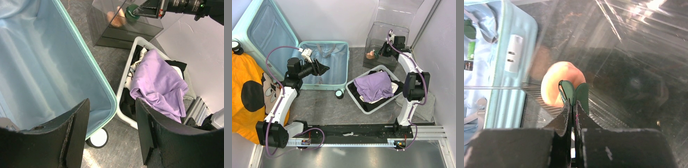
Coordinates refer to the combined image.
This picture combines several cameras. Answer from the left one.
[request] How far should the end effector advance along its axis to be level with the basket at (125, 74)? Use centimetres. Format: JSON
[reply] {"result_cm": 20.4}
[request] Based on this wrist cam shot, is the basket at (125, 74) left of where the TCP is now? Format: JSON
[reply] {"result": false}
